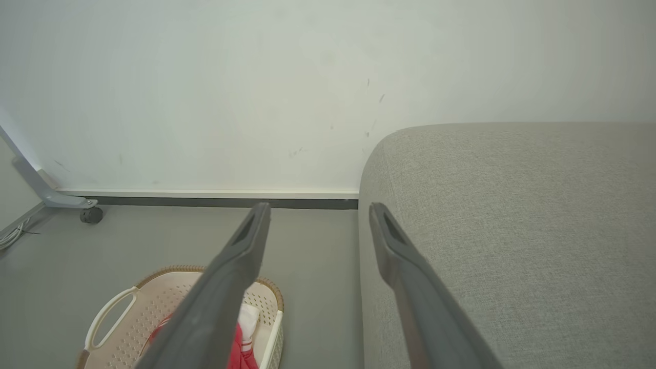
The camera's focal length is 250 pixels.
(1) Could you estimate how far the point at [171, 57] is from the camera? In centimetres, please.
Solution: 57.4
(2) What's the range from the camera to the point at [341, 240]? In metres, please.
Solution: 0.718
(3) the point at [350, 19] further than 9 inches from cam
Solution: yes
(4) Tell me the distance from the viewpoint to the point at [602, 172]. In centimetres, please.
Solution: 28.3
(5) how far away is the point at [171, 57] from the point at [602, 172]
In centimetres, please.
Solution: 81.8
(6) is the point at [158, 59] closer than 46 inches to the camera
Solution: yes
